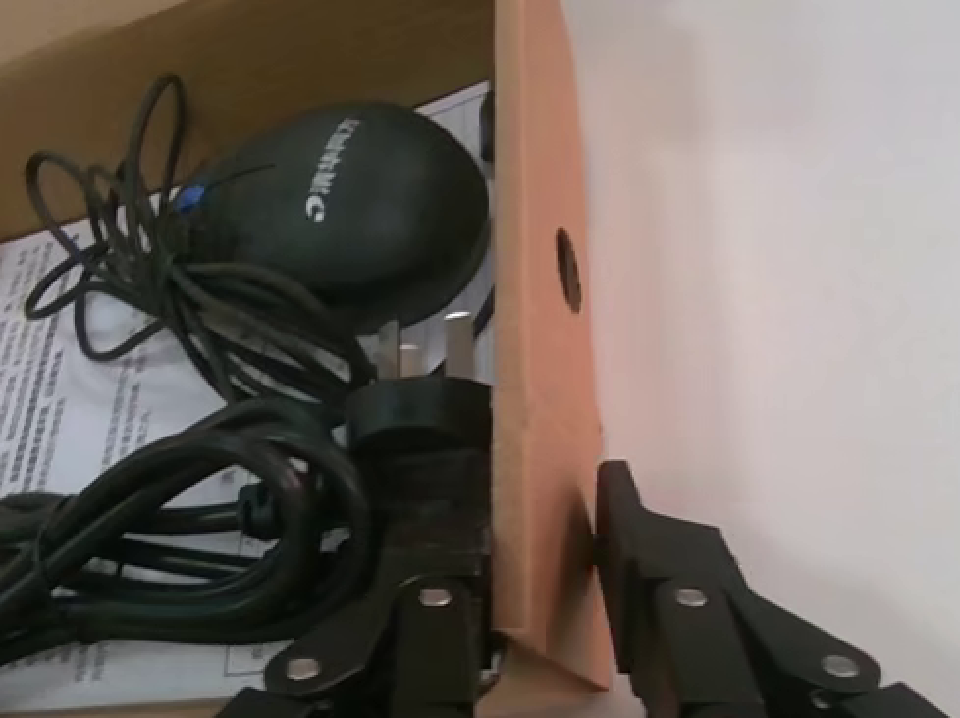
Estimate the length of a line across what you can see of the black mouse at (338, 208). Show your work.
Real size: about 5.0 cm
Opposite edges: (304, 285), (385, 104)
Apparent size = sqrt((385 - 304)^2 + (285 - 104)^2) = 198 px
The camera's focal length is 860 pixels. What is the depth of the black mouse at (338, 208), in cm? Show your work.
Distance = focal length * real size / apparent size = 860 * 5.0 / 198 = 21.7 cm
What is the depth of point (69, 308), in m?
0.276
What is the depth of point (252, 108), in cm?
26.1
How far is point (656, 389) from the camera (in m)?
0.198
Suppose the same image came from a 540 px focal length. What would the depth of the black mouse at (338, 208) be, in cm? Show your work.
Distance = focal length * real size / apparent size = 540 * 5.0 / 198 = 13.6 cm
